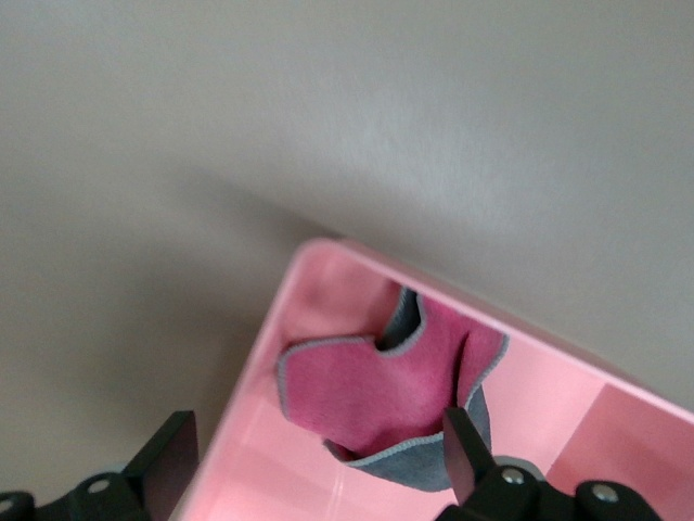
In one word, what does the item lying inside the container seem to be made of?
Fabric
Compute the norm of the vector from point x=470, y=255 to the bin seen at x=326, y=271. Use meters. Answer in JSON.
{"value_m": 0.102}
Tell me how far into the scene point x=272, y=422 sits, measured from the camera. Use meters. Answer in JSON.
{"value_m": 0.319}
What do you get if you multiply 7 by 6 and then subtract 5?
Thirty-seven
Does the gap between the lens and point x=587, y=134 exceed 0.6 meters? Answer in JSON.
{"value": false}
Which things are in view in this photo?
A pink bin, a pink and grey cloth, a plain grey surface and two black gripper fingers are in view.
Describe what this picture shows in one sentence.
A robot's black gripper is over a light pink bin holding a crumpled pink cloth with grey edging, set against a plain grey surface.
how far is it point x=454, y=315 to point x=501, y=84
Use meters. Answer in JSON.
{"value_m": 0.156}
